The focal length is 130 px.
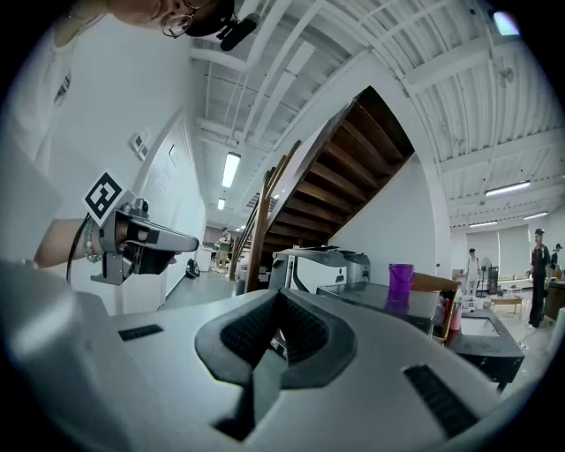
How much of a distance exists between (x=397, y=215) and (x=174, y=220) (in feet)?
10.149

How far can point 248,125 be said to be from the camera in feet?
4.280

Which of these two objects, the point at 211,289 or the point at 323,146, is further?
the point at 211,289

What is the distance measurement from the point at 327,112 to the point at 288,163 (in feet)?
2.691

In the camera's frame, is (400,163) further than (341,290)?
Yes

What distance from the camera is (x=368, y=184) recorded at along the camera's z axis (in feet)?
5.629

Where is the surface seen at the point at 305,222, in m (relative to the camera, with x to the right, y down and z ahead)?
(0.368, -0.015, 2.138)

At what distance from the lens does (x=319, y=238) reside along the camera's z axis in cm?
250.9

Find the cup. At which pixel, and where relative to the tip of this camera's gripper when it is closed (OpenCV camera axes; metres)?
(402, 274), offset (0.718, 0.253, 0.503)

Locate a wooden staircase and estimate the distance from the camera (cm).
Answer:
(352, 169), 146.1 cm

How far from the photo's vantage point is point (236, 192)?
3601mm

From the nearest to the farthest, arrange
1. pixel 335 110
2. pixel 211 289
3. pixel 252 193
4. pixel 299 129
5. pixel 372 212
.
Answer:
pixel 335 110 → pixel 299 129 → pixel 372 212 → pixel 211 289 → pixel 252 193

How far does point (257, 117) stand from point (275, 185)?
3.161ft

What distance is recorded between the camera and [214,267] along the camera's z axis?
3.573 metres

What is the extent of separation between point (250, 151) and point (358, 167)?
67.10 inches

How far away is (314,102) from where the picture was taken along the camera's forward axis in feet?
3.259

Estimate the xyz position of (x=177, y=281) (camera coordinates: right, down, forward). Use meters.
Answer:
(-2.063, 1.125, 2.091)

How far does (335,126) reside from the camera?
1.050m

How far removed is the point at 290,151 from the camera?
1614 millimetres
